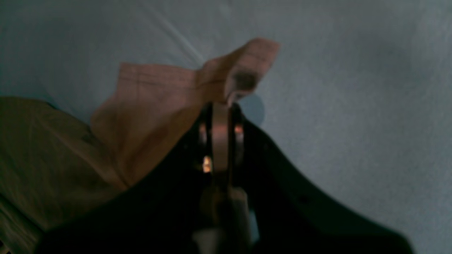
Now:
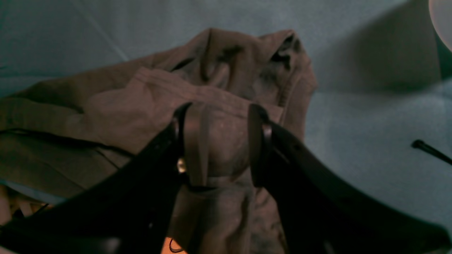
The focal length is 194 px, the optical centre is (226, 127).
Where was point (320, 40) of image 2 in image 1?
out of view
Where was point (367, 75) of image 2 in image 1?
out of view
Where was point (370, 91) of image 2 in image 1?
out of view
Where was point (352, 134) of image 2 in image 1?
out of view
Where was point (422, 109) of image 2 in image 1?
out of view
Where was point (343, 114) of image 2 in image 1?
out of view
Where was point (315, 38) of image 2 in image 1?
out of view
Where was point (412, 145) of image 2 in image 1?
out of view
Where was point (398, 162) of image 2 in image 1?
out of view
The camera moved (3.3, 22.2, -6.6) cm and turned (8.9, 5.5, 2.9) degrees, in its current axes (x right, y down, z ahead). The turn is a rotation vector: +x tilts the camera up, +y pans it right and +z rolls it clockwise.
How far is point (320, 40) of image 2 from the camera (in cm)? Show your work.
Match in image 1: out of view, so can't triangulate
Depth ~ 18.1 cm
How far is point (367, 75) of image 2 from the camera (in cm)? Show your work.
Match in image 1: out of view, so can't triangulate
Depth ~ 17.2 cm
